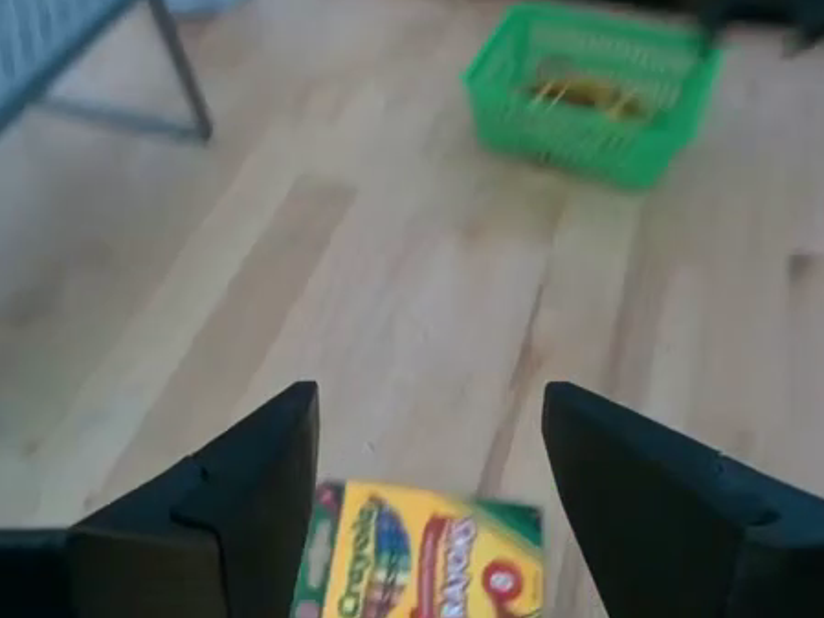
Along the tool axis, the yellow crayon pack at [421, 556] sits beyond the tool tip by 0.126 metres.
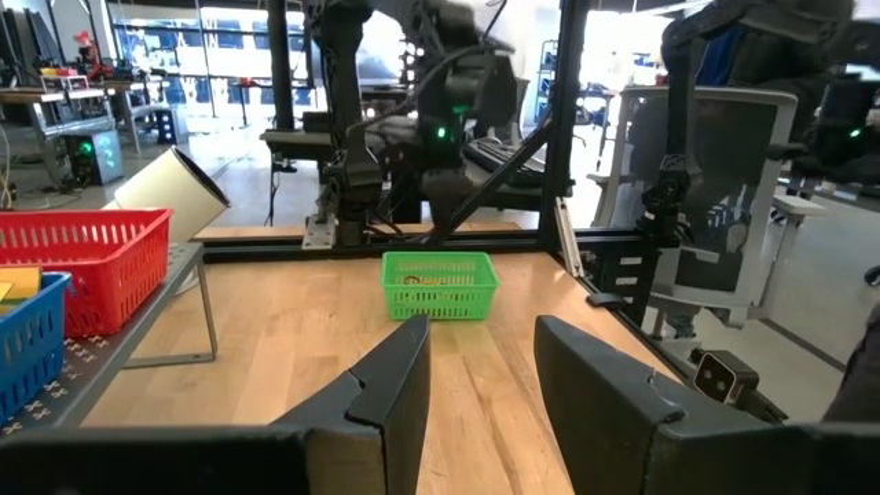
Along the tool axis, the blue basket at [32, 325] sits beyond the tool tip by 0.108 metres.
